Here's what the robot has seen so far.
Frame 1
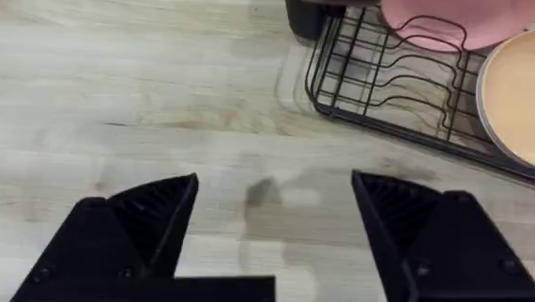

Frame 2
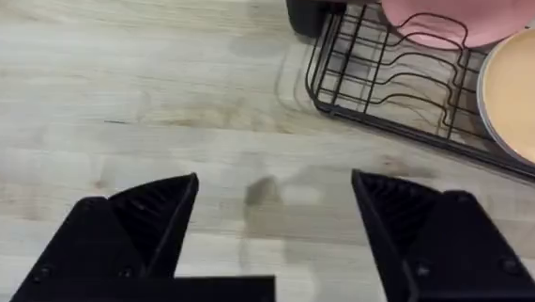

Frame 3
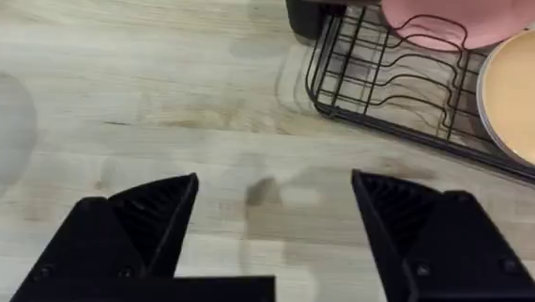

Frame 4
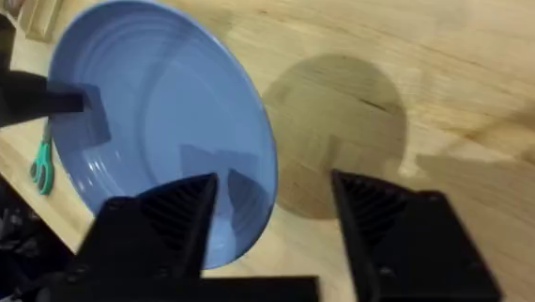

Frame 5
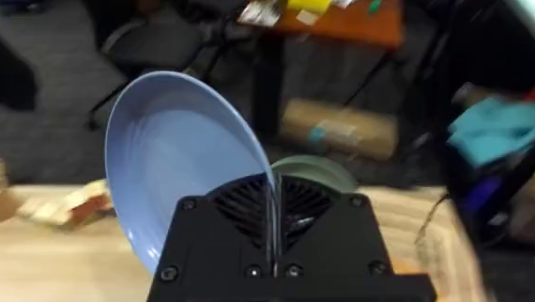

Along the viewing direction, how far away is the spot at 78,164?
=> around 72.0 inches
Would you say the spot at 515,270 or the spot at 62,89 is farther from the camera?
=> the spot at 62,89
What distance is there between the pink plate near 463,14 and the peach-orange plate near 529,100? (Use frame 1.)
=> around 5.3 inches
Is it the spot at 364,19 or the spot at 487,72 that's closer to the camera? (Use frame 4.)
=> the spot at 487,72
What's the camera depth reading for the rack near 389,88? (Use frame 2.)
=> around 18.1 inches
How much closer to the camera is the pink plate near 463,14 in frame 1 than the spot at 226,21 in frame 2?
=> 2.6 inches
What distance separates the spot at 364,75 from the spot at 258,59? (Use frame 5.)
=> around 52.1 inches
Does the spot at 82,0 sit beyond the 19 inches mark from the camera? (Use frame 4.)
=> yep
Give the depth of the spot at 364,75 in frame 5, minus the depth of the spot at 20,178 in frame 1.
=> 88.4 inches
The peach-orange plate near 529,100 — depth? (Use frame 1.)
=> around 16.5 inches
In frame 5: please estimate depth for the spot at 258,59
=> around 65.7 inches
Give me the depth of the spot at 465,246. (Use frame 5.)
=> around 24.1 inches
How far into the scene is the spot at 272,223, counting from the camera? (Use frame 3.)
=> around 17.4 inches
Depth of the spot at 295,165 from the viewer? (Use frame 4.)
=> around 15.5 inches
